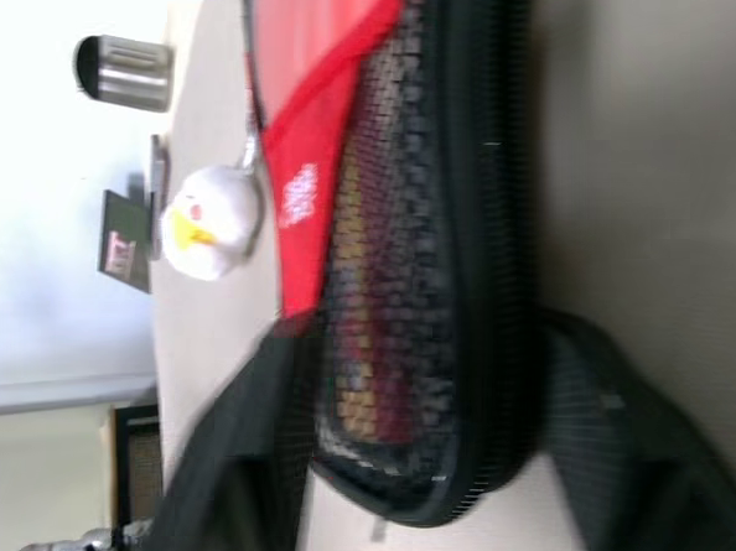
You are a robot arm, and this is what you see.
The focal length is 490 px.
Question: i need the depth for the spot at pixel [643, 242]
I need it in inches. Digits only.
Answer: 3.4

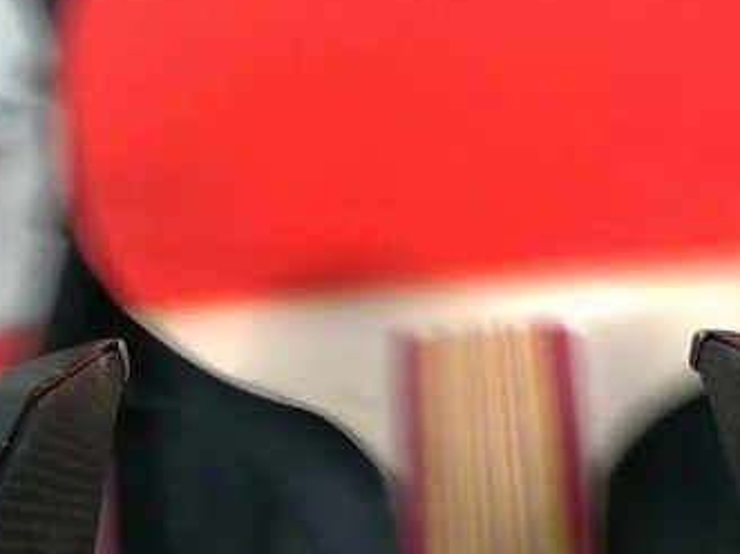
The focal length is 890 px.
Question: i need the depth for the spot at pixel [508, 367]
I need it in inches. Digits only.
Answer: 5.4

